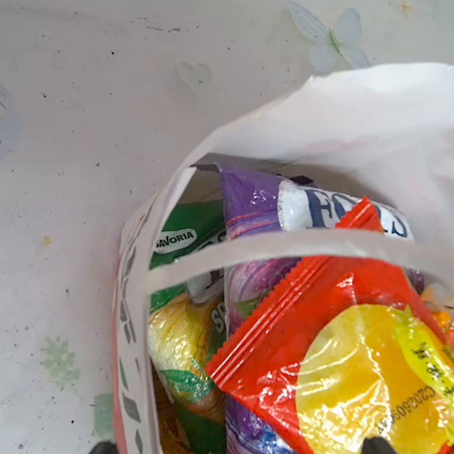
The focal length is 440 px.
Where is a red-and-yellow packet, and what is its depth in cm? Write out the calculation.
Position in the image: (338, 360)
Endpoints: (296, 450), (425, 305)
Apparent size = sqrt((425 - 296)^2 + (450 - 305)^2) = 194 px
True size ≈ 7.1 cm
Distance from the camera = focal length * true size / apparent size = 440 * 7.1 / 194 = 16.1 cm
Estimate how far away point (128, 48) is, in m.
0.397
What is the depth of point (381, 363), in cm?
16.0
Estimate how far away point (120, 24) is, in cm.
39.9
